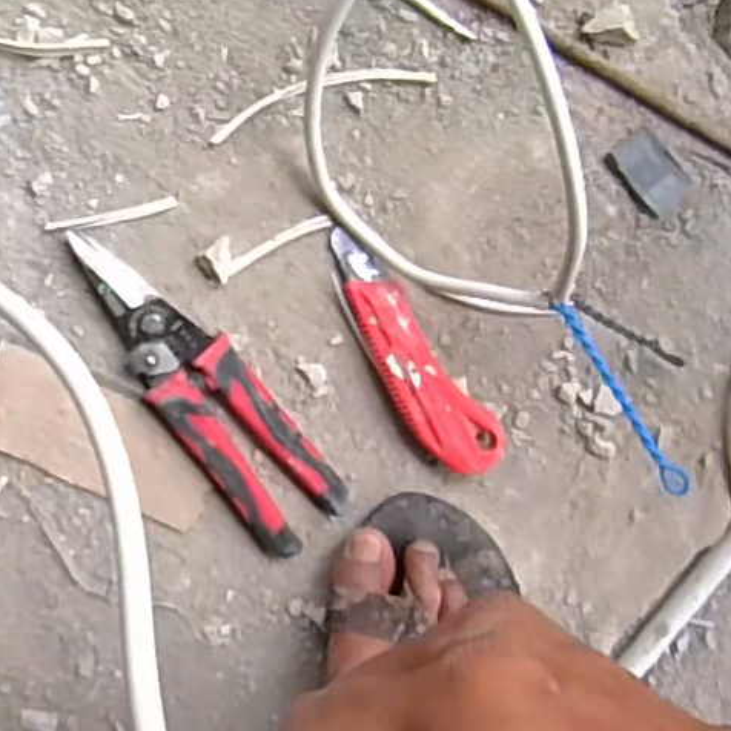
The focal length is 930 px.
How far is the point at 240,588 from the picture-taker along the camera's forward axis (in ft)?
1.837

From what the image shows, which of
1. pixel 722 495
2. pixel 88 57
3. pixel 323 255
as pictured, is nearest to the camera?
pixel 88 57

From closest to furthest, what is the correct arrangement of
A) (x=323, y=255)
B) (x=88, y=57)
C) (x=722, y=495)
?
1. (x=88, y=57)
2. (x=323, y=255)
3. (x=722, y=495)

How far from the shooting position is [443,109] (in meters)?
0.527

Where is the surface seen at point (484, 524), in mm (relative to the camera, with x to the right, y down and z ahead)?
(69, 91, 573)

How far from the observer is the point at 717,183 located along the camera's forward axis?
56.6cm

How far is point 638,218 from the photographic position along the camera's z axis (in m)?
0.562

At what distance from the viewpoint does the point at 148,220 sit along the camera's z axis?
0.504 metres

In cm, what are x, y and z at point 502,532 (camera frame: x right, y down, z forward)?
(8.0, 9.5, 57.5)

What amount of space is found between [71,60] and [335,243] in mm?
179

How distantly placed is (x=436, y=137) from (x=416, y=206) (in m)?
0.042

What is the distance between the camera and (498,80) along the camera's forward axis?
532 mm

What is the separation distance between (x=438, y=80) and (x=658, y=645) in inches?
15.68

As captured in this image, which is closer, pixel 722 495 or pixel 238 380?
pixel 238 380

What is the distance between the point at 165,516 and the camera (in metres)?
0.540

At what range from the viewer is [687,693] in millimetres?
680

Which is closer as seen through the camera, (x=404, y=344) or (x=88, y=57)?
(x=88, y=57)

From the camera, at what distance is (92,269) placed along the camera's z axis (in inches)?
19.46

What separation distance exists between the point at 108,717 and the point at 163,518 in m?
0.116

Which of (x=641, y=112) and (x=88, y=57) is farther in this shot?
(x=641, y=112)

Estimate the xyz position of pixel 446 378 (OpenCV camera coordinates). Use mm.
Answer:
(45, 5, 541)

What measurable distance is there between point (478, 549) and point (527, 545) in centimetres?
3.8

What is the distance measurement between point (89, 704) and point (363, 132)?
360mm
